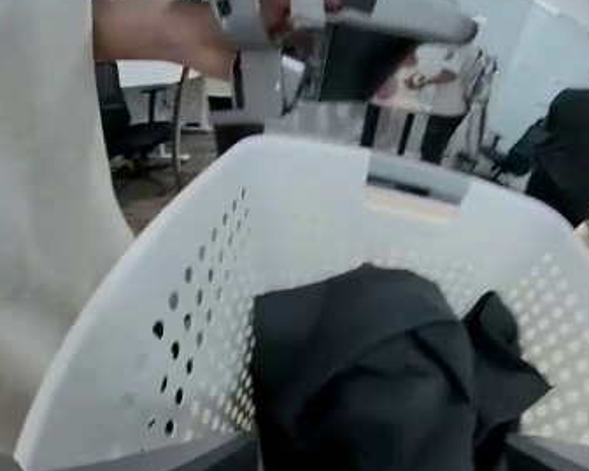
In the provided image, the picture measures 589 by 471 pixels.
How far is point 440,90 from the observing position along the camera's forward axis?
4.962ft

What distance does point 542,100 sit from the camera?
2.14 metres

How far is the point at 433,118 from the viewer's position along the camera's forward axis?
1670mm

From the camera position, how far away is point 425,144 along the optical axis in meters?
1.80

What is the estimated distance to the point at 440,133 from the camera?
1.69 metres

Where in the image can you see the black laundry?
(369, 410)
